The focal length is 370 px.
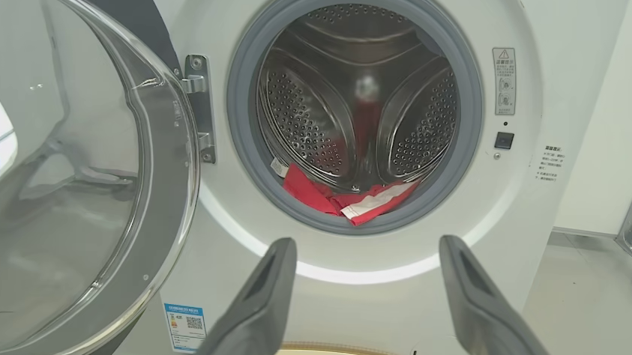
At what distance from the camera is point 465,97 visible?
399 millimetres

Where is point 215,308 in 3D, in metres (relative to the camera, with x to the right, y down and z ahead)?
(-0.146, 0.194, 0.562)

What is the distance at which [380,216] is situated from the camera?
48.2 centimetres

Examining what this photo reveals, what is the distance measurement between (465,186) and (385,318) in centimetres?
23.2

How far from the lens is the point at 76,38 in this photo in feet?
0.999

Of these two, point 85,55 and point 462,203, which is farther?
point 462,203

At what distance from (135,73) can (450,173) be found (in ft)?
1.125

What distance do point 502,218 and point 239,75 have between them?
0.364m

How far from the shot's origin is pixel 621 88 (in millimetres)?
856

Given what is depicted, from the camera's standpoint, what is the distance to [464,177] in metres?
0.439

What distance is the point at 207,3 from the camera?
41.0 cm

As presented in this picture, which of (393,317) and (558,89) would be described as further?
(393,317)

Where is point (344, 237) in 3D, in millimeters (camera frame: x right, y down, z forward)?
(39, 82, 502)

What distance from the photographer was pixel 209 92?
45.1 centimetres

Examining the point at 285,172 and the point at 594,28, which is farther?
the point at 285,172

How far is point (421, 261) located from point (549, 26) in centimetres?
31.5

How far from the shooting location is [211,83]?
451mm

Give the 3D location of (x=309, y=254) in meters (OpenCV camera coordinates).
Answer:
(-0.008, 0.107, 0.514)

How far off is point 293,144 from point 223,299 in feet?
0.810

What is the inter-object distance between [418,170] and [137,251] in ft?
1.046

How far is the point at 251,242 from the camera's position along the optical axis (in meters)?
0.515
